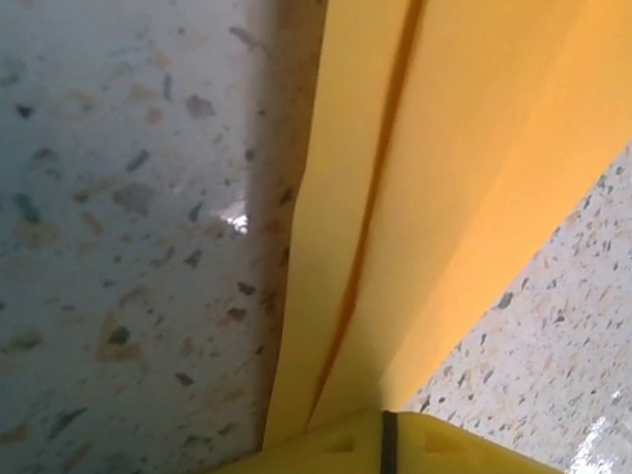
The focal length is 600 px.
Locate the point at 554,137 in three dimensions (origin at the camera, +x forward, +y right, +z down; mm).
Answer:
(91, 38, -16)

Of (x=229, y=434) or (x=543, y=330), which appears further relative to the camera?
(x=543, y=330)

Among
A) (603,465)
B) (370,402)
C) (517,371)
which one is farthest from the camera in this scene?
(603,465)

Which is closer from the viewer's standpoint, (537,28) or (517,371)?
(537,28)

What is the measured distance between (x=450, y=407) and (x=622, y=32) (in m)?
0.070

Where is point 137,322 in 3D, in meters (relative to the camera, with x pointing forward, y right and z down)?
(0.061, -0.017, 0.008)

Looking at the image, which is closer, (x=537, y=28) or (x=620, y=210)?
(x=537, y=28)

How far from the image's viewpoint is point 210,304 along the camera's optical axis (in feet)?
0.215

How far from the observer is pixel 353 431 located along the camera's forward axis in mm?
82

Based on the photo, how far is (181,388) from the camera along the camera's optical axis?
0.222 feet

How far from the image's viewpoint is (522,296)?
0.107 metres

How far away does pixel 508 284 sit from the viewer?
0.102 m

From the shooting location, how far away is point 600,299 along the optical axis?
0.130 m

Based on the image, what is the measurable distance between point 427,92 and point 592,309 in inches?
3.33

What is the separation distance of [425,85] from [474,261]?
0.034 metres

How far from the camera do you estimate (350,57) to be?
2.45 inches

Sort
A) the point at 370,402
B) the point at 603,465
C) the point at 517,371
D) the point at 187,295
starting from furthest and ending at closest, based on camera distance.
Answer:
the point at 603,465 → the point at 517,371 → the point at 370,402 → the point at 187,295

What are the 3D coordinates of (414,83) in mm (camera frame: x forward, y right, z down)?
(68, 11, -18)

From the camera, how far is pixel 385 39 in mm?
64

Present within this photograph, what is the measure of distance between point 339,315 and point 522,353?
5.6 centimetres

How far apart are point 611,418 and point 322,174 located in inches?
5.80

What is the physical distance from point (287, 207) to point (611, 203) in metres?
0.079

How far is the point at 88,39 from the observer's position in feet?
0.158
